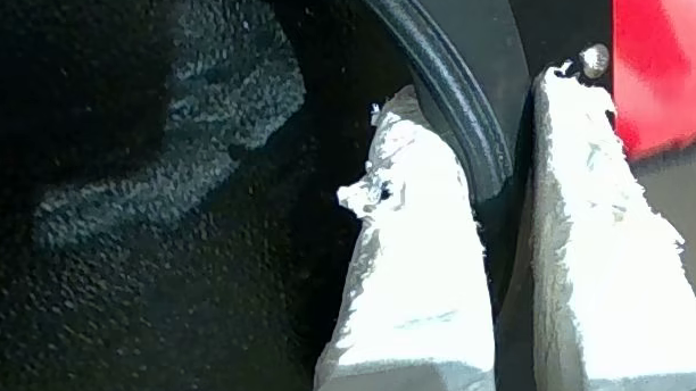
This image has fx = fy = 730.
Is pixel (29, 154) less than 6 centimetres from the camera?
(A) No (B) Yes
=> (A) No
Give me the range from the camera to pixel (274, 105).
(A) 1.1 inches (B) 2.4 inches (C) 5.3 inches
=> (C) 5.3 inches
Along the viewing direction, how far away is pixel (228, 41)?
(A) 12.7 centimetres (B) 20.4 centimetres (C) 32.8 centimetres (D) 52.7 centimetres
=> (A) 12.7 centimetres
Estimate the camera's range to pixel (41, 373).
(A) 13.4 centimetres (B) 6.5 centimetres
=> (A) 13.4 centimetres
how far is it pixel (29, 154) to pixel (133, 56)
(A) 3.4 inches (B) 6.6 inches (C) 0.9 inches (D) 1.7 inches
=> (C) 0.9 inches
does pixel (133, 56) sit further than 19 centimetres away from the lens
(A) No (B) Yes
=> (A) No
